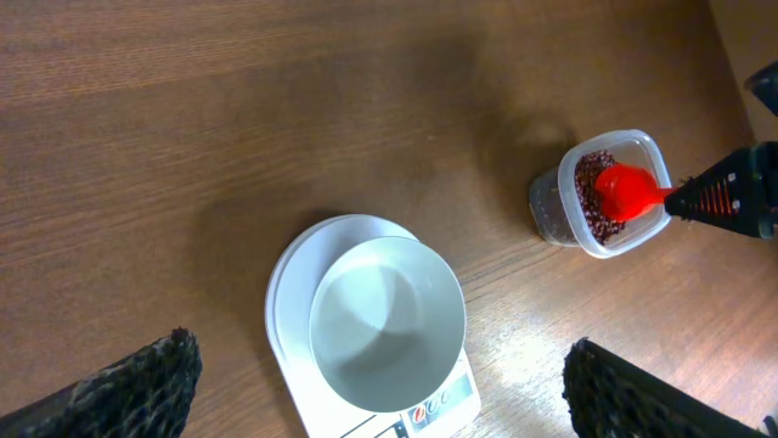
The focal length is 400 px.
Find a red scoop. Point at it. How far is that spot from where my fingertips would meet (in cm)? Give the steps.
Where the fingertips would meet: at (385, 359), depth: about 9.5 cm
Red scoop: at (625, 186), depth: about 41.0 cm
Ahead = object depth - fingertip depth = 41.0 - 9.5 = 31.5 cm
Right of the fingertips: about 24.8 cm
Down from the fingertips: about -6.8 cm
Distance = sqrt(ahead^2 + right^2 + down^2) = sqrt(31.5^2 + 24.8^2 + (-6.8)^2) = 40.7 cm
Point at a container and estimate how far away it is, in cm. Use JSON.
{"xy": [563, 229], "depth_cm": 41.3}
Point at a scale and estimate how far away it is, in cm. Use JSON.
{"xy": [333, 419], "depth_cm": 30.8}
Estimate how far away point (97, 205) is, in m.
0.283
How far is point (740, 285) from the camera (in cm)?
61.6
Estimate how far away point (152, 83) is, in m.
0.312
